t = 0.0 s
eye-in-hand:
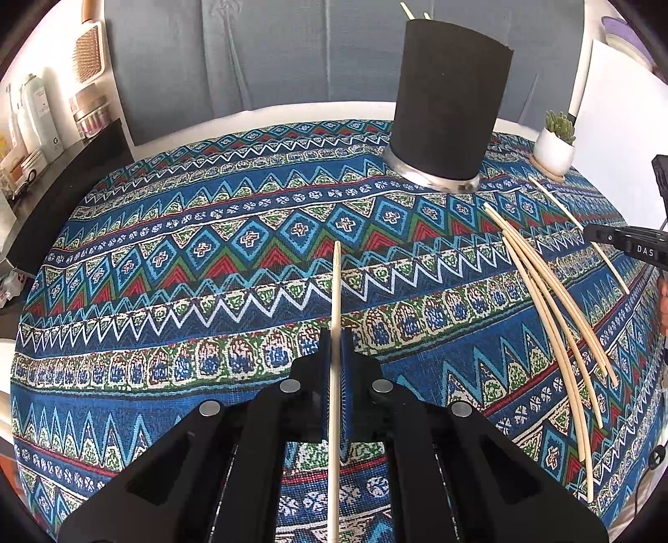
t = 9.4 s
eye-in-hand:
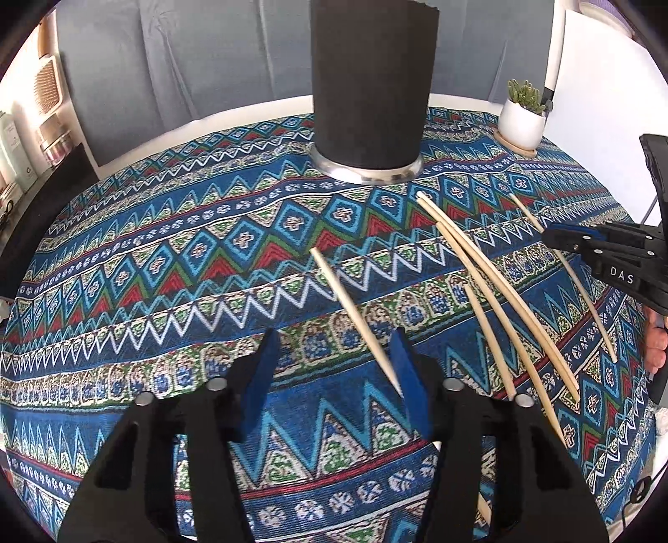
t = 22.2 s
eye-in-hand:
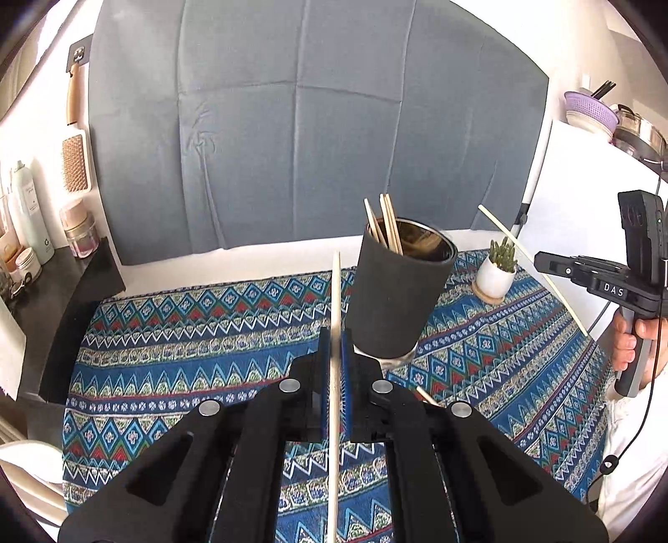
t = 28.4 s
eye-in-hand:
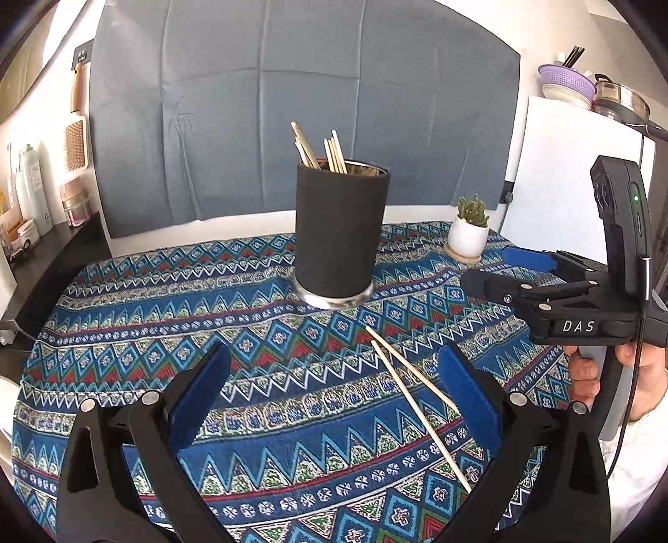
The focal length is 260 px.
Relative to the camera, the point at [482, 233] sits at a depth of 40.6 cm.
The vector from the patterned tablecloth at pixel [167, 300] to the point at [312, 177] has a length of 24.4 cm.
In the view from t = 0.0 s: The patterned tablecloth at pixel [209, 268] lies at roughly 15.8 cm from the camera.
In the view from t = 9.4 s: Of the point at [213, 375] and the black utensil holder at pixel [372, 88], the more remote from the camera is the black utensil holder at pixel [372, 88].
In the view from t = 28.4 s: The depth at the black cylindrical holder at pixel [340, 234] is 26.7 cm.
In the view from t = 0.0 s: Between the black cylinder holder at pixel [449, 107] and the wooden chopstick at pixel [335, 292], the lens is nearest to the wooden chopstick.
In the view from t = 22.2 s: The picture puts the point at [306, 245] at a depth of 52.9 cm.
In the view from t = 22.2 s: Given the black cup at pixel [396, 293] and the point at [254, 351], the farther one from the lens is the point at [254, 351].
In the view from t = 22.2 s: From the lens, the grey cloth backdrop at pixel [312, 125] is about 38.5 cm away.
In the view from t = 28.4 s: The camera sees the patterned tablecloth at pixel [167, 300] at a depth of 29.0 cm.
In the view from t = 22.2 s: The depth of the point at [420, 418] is 6.1 cm.
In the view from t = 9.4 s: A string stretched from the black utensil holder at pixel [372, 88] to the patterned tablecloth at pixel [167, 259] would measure 19.4 cm.
